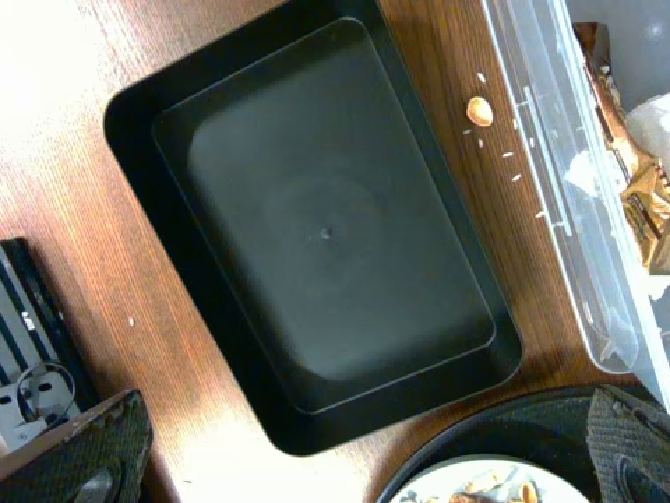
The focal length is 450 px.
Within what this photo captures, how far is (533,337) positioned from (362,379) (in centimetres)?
13.2

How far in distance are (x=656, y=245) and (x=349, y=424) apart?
23.6 cm

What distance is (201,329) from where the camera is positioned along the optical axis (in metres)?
0.36

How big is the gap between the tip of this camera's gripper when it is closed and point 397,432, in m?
0.28

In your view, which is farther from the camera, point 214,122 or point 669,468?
point 214,122

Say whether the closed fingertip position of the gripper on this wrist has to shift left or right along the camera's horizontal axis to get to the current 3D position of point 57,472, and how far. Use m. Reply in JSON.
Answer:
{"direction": "left", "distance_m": 0.049}

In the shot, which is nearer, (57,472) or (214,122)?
(57,472)

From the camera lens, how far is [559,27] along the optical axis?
188 mm

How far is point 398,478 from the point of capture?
1.092 feet

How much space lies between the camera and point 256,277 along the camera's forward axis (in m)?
0.34

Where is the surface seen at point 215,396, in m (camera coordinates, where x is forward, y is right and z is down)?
(0.366, -0.093, 0.114)

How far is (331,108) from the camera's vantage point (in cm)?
30.9

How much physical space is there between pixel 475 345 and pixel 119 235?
277 millimetres

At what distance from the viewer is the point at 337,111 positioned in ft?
1.01

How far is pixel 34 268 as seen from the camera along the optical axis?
0.36 metres

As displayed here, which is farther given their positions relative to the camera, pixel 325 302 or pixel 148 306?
pixel 148 306

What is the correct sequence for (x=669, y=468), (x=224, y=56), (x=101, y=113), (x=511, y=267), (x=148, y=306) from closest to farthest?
(x=669, y=468)
(x=224, y=56)
(x=511, y=267)
(x=101, y=113)
(x=148, y=306)

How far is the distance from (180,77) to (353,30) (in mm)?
115

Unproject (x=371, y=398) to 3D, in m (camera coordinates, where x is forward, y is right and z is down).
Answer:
(0.342, 0.029, 0.112)

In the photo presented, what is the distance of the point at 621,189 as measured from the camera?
0.860ft

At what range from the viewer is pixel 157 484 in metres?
0.39

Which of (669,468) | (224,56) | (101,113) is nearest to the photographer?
(669,468)

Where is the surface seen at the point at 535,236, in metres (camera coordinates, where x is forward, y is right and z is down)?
(0.307, 0.141, -0.010)

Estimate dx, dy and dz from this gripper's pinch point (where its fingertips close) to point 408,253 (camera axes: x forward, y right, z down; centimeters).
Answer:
(22.6, 4.6, -3.2)

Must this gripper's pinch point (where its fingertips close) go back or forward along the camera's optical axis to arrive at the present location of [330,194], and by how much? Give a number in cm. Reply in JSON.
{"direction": "forward", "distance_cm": 22.6}

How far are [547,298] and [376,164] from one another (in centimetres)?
15.6

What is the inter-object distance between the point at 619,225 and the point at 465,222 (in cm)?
10.9
